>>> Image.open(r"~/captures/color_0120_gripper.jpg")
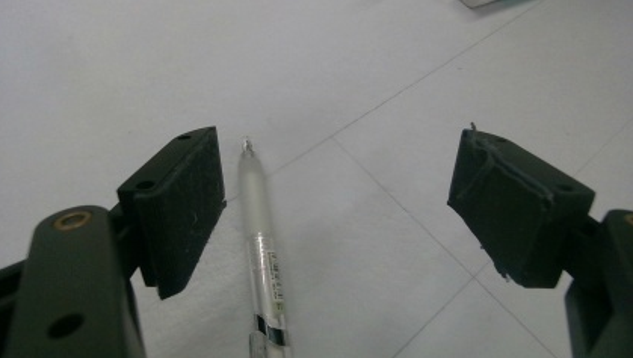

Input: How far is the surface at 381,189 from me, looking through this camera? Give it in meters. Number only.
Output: 0.156
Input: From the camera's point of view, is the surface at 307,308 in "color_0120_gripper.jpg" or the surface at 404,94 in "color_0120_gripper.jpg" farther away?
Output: surface at 404,94 in "color_0120_gripper.jpg"
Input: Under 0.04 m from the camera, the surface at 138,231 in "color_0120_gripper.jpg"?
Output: no
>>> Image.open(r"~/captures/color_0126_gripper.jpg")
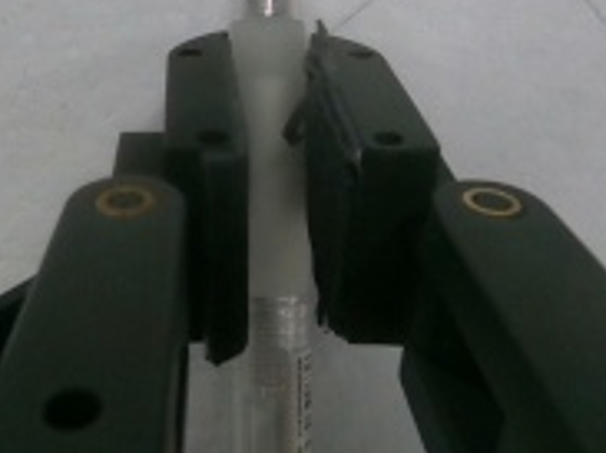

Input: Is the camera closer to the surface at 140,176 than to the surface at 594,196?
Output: yes
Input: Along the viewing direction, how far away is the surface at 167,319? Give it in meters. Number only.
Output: 0.063
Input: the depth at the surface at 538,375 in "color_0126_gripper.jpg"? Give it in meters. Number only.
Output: 0.061
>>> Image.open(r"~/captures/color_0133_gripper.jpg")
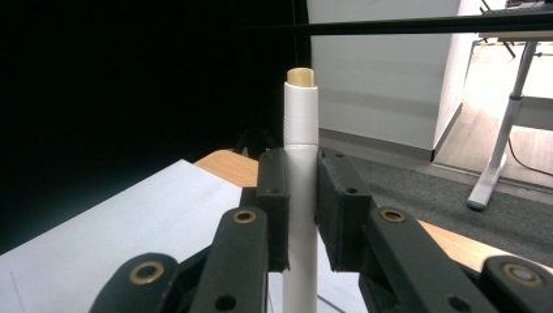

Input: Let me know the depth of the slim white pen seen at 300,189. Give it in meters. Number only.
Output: 0.095
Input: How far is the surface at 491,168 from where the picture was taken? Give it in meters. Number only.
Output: 1.358
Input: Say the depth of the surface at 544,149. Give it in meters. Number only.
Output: 1.501
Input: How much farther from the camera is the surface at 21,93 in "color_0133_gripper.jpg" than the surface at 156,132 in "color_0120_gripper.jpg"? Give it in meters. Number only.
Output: 0.556
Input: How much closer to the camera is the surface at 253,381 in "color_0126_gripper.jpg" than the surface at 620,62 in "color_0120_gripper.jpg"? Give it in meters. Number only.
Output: 0.100
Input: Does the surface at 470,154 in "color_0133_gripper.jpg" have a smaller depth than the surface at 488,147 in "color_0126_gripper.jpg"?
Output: no
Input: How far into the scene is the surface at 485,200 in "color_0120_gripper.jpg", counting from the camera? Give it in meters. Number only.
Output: 0.087
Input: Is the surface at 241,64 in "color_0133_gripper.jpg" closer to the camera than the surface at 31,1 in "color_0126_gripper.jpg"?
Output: no
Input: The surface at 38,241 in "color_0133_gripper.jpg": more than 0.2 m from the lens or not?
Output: yes
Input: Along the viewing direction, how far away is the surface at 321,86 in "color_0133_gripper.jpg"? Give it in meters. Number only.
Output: 1.758
